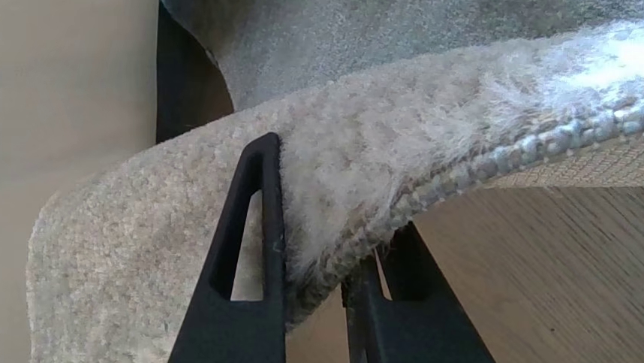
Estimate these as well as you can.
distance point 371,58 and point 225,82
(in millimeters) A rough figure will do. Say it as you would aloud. Two hundred ninety-one millimetres
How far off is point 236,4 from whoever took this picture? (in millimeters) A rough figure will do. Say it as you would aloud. Four hundred eighty-eight millimetres
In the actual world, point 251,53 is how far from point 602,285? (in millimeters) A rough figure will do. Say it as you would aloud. Three hundred seventy-two millimetres
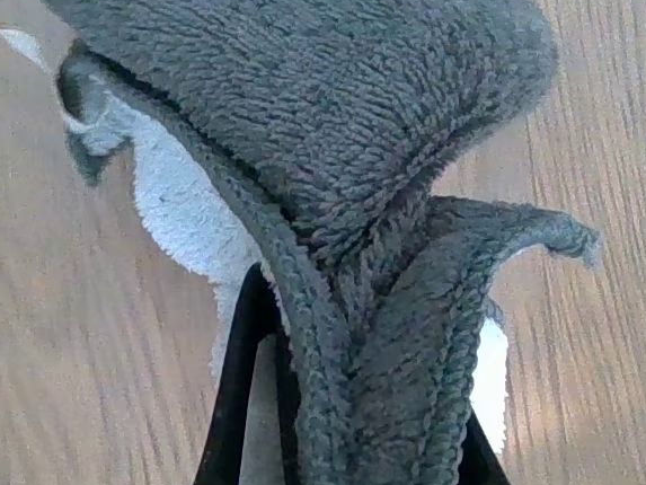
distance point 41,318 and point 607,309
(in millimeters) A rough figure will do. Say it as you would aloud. One hundred ninety-eight millimetres
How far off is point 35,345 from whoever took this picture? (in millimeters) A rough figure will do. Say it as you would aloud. Two hundred thirty-six millimetres
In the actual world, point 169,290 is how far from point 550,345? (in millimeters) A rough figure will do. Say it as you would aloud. One hundred thirty-seven millimetres
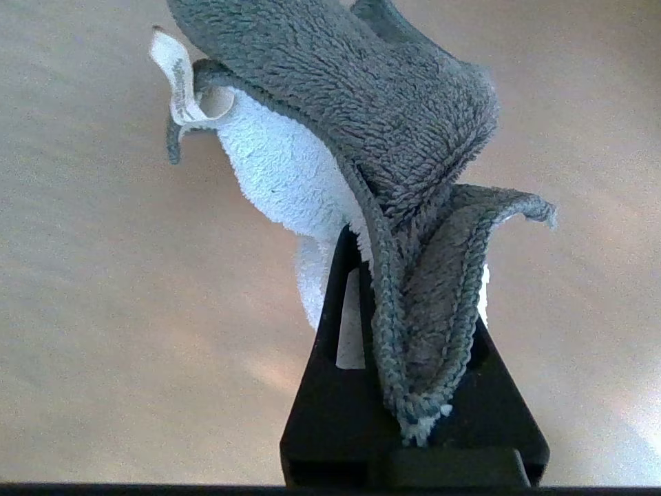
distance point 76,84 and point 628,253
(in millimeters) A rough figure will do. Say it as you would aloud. Four hundred thirty-one millimetres
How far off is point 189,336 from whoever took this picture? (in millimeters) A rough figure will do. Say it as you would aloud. Two hundred eighty-eight millimetres
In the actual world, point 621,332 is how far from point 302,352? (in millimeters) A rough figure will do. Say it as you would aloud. Three hundred eleven millimetres
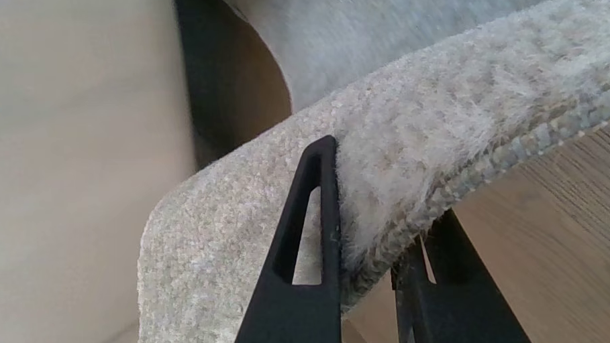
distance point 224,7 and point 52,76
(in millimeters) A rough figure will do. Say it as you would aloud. Three hundred thirty-one millimetres
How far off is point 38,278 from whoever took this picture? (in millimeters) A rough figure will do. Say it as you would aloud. Four hundred thirty-three millimetres
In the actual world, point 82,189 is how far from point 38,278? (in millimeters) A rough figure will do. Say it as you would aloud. One hundred twenty-two millimetres
